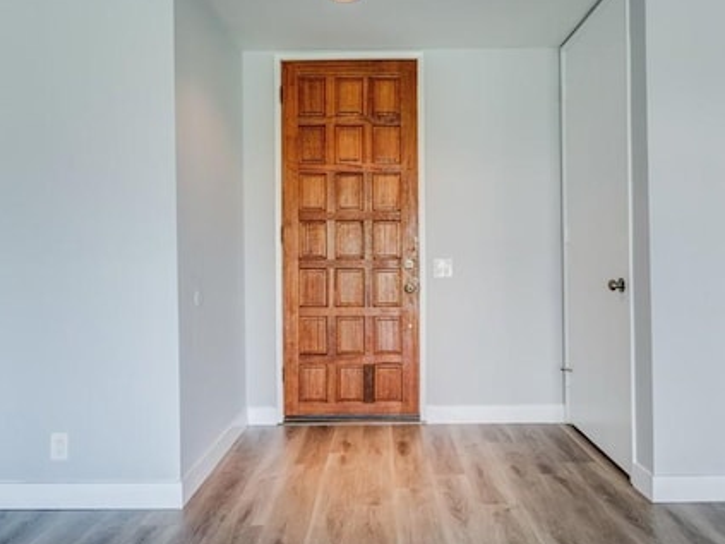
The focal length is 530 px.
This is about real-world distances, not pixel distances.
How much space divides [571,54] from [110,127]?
8.55ft

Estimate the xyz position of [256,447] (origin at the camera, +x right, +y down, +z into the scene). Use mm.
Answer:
(-607, 1008, 3206)

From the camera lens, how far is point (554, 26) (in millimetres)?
3028

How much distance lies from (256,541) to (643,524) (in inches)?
60.9

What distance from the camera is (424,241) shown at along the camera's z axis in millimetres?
3513

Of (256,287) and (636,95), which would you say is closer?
(636,95)

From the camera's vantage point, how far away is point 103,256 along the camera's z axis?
2.43m

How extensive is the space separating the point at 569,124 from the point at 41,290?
2.98 meters

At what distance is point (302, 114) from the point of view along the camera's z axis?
3526mm

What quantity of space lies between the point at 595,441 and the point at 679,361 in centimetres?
90

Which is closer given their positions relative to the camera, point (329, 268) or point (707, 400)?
point (707, 400)

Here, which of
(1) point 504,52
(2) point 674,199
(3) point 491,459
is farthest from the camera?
(1) point 504,52

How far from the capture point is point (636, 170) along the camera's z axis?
2.39 m

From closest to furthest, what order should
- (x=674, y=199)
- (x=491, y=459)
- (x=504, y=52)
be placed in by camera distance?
(x=674, y=199) < (x=491, y=459) < (x=504, y=52)

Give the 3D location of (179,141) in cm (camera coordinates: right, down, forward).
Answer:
(-82, -59, 243)

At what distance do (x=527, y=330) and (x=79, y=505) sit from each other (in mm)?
2609

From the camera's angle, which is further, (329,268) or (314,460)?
(329,268)

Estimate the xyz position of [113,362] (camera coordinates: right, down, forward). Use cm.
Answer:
(-108, 39, 245)

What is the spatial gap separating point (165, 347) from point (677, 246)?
230cm

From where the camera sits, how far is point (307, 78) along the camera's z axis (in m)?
3.51

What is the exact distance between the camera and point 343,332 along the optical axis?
3.58 metres

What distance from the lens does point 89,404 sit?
96.9 inches

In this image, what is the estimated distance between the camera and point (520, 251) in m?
3.47
